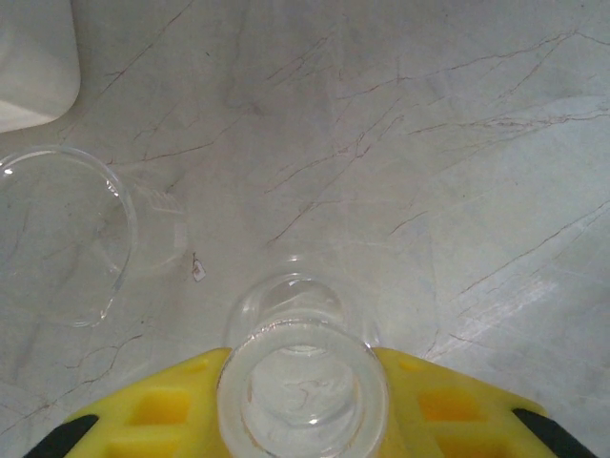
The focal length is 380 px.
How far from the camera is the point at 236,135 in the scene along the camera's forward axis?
160 mm

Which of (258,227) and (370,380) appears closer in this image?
(370,380)

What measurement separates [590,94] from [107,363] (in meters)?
0.236

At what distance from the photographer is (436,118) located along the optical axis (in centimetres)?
15.9

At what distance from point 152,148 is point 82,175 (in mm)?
33

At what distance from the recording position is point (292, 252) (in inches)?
6.26

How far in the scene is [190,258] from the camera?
160 millimetres

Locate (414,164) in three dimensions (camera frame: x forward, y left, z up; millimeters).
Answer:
(159, -49, 28)

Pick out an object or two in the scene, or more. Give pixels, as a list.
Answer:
- clear glass dish (52,234)
- round clear glass flask (297,307)
- tiny clear cup (165,230)

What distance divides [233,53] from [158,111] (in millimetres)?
41

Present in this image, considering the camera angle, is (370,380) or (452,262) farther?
(452,262)

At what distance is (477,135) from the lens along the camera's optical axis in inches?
6.22

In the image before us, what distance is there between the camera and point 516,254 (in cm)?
15.7

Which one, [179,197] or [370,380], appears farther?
[179,197]

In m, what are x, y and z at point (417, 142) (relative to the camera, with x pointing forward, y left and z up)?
(0.159, -0.050, 0.037)

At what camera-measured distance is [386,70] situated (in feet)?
0.523

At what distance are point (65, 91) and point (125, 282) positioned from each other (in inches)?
3.19

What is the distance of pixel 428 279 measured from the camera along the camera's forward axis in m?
0.158
